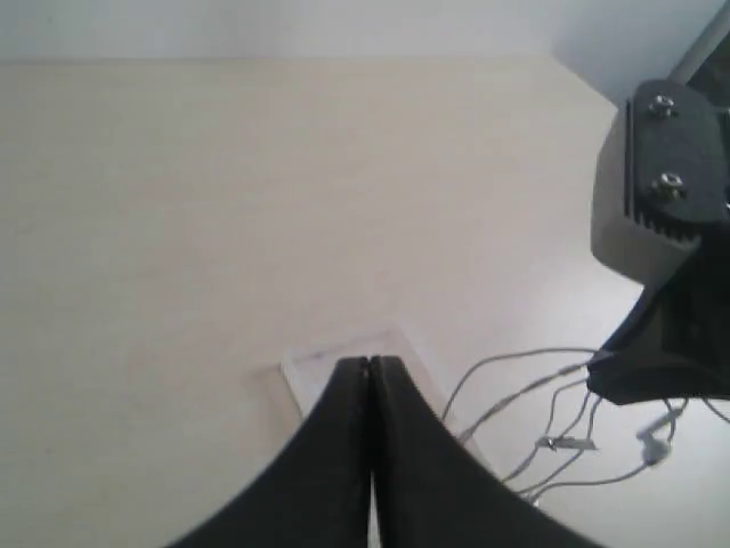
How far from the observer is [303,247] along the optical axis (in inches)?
19.03

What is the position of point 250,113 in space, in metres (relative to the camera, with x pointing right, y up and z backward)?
(-0.120, 0.144, -0.598)

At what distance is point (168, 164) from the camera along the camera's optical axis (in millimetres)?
502

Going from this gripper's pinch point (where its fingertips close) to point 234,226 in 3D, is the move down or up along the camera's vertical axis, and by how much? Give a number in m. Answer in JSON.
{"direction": "up", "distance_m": 0.051}

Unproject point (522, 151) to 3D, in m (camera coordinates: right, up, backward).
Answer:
(0.207, 0.126, -0.729)

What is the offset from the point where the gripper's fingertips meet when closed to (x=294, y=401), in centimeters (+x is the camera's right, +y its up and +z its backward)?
(-4.8, -7.1, -26.0)

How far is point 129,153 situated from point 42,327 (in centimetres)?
19.1

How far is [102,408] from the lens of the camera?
337mm

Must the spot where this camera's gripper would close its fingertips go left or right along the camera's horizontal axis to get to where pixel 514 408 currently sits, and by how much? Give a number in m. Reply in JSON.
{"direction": "right", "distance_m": 0.115}

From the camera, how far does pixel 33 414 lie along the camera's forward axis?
32.2 centimetres

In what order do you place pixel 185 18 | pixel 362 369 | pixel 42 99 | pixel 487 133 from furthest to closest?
pixel 487 133 → pixel 185 18 → pixel 42 99 → pixel 362 369

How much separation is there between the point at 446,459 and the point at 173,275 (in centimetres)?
37.5

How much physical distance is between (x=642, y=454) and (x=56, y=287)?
1.477 ft

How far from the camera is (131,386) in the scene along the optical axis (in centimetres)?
35.2

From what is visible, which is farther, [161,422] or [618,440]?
[618,440]

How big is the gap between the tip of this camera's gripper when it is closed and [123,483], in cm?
25.4

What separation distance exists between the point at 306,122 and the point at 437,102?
21.4 centimetres

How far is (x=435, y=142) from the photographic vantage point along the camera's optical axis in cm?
67.4

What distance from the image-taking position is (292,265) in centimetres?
46.5

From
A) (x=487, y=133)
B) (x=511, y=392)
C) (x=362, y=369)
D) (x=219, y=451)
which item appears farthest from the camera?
(x=487, y=133)

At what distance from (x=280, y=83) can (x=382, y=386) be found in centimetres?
60.6

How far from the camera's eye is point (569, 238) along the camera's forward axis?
24.47 inches

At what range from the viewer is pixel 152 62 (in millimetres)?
604

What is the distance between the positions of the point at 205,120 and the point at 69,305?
254 millimetres

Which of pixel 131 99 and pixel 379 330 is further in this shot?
pixel 131 99

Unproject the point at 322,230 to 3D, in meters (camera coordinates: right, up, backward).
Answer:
(-0.037, 0.017, -0.505)

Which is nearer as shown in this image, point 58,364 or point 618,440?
point 58,364
